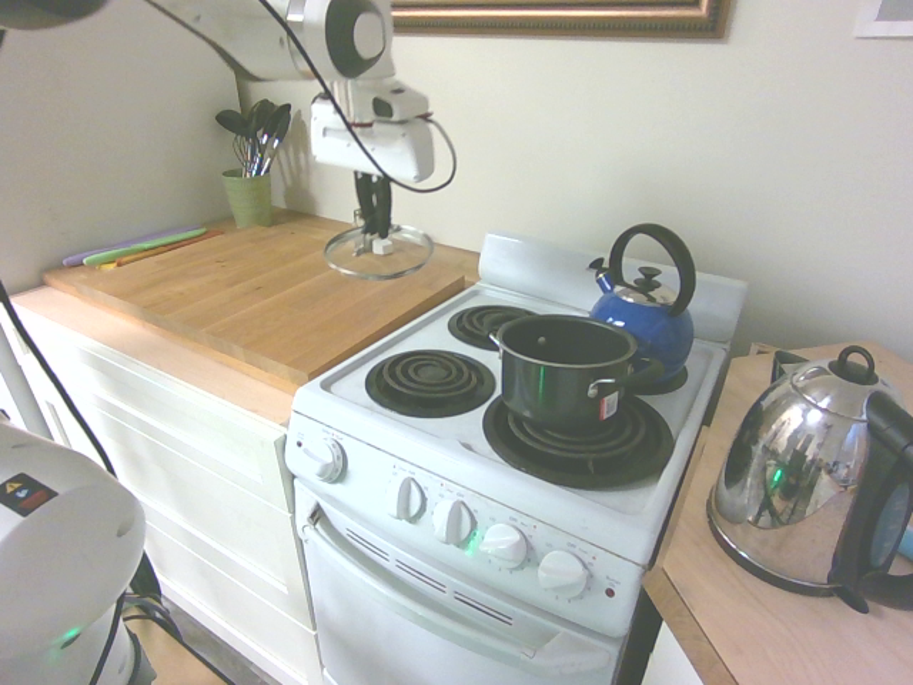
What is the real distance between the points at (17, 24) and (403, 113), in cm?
45.6
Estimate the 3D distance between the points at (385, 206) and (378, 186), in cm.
3.6
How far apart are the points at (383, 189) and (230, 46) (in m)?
0.253
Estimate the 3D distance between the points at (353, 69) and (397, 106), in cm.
7.8
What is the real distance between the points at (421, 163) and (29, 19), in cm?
48.8
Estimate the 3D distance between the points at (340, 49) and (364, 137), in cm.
16.5
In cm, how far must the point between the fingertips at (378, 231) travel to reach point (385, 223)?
2.0
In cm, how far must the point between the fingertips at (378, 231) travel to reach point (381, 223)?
2.3
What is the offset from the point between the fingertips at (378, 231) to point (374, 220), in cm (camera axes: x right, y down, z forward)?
-0.3, -1.2, -2.2
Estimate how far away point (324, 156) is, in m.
0.814
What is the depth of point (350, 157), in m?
0.785
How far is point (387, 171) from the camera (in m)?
0.758
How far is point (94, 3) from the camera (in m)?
0.279
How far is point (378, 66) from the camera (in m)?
0.694
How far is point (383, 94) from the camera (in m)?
0.696
